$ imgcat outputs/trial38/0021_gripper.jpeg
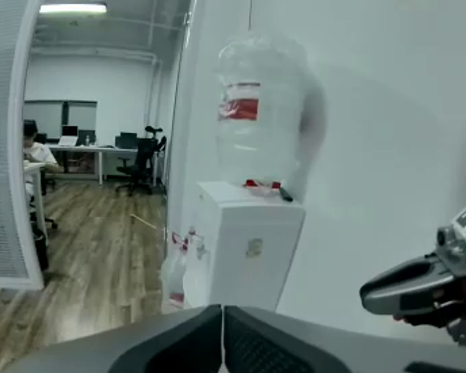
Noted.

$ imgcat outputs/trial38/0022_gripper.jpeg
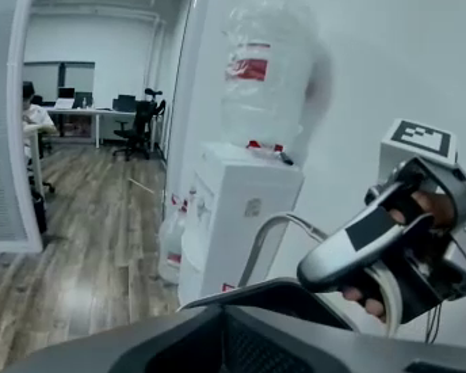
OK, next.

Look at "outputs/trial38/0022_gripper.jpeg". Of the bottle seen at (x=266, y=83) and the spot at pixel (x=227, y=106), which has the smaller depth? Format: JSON {"estimate": "bottle seen at (x=266, y=83)"}
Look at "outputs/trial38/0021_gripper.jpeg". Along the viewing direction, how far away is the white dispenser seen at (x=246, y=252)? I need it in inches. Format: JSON {"estimate_in": 22.3}
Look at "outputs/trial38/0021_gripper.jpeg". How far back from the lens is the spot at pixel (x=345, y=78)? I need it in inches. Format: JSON {"estimate_in": 19.9}
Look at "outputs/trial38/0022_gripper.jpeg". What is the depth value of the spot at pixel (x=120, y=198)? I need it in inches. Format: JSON {"estimate_in": 79.0}
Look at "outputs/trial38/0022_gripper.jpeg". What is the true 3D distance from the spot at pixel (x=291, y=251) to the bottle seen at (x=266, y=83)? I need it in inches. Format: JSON {"estimate_in": 21.5}
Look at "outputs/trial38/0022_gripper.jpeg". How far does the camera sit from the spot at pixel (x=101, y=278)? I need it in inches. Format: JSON {"estimate_in": 39.6}
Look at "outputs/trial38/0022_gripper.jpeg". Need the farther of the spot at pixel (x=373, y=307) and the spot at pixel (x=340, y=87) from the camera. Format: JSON {"estimate": "spot at pixel (x=340, y=87)"}
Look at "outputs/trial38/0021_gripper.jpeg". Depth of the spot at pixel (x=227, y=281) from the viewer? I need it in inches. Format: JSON {"estimate_in": 22.2}
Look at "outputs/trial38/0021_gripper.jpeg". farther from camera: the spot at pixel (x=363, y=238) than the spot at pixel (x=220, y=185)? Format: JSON {"estimate": false}
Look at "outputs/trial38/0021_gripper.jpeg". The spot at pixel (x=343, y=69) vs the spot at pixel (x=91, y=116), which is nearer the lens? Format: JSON {"estimate": "spot at pixel (x=343, y=69)"}
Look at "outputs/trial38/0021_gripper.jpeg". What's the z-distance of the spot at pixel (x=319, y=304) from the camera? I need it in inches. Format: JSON {"estimate_in": 21.1}
